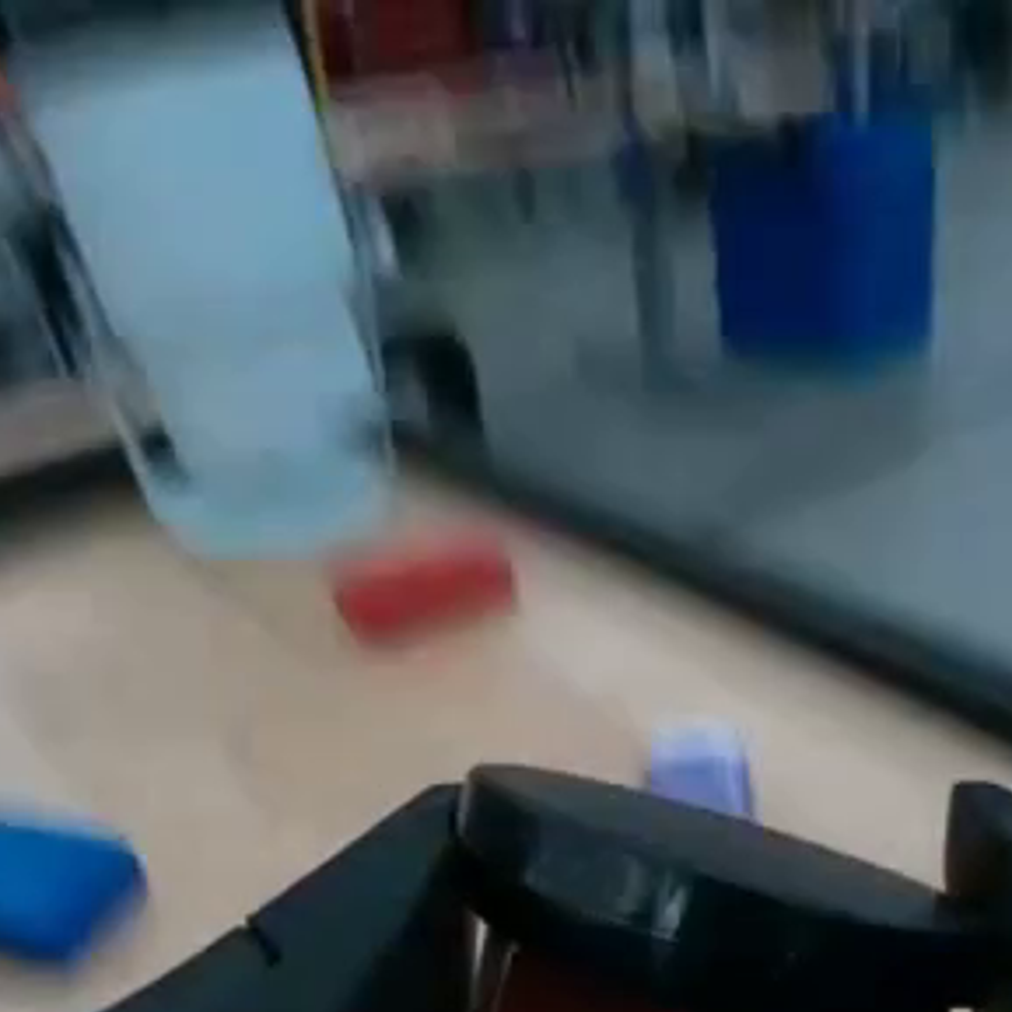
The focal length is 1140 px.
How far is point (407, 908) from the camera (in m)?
0.077
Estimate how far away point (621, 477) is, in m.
2.627
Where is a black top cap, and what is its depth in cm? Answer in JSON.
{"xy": [779, 940], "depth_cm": 7.7}
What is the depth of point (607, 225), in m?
4.355
